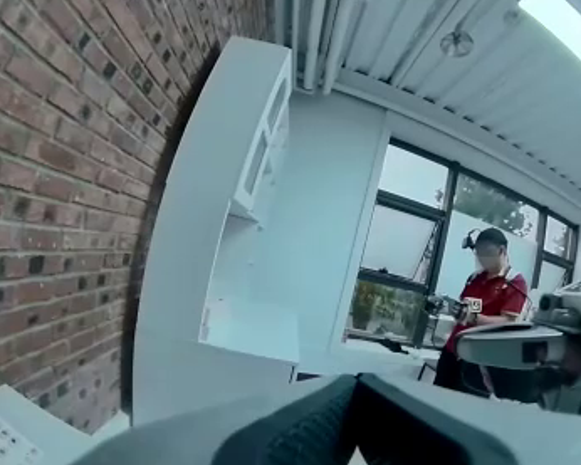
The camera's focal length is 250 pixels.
1. Which is at less depth: pixel (x=294, y=230) or pixel (x=151, y=296)?
A: pixel (x=151, y=296)
B: pixel (x=294, y=230)
A
2. Which is at less depth: pixel (x=553, y=158) or pixel (x=145, y=378)?
A: pixel (x=145, y=378)
B: pixel (x=553, y=158)
A
3. Which is at less depth: pixel (x=575, y=101) or pixel (x=403, y=308)?
A: pixel (x=403, y=308)
B: pixel (x=575, y=101)
B
4. what is distance of pixel (x=355, y=214) to the camera
A: 2.3 meters
B: 4.6 meters
A
5. Based on this photo, what's the distance between pixel (x=151, y=296) and pixel (x=355, y=214)?
A: 1.8 meters
B: 2.8 meters
C: 4.3 meters
A
6. From pixel (x=145, y=378), how far is pixel (x=575, y=101)?
A: 15.0 meters
B: 7.1 meters
C: 3.4 meters
D: 31.5 meters
C
